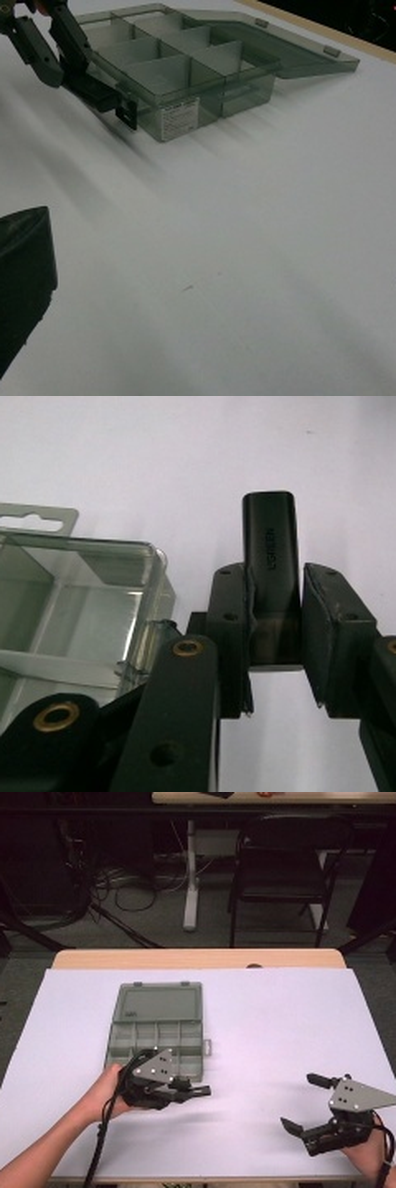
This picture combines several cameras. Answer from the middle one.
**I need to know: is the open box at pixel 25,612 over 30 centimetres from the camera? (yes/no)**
no

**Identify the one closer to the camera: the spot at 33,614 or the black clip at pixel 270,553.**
the black clip at pixel 270,553

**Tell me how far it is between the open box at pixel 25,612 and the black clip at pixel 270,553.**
12.2 centimetres

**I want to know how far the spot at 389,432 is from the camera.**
20.2 centimetres

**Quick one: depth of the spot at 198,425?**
22.9 centimetres

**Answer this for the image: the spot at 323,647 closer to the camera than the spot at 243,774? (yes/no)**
yes

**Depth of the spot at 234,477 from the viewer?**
20.5 centimetres

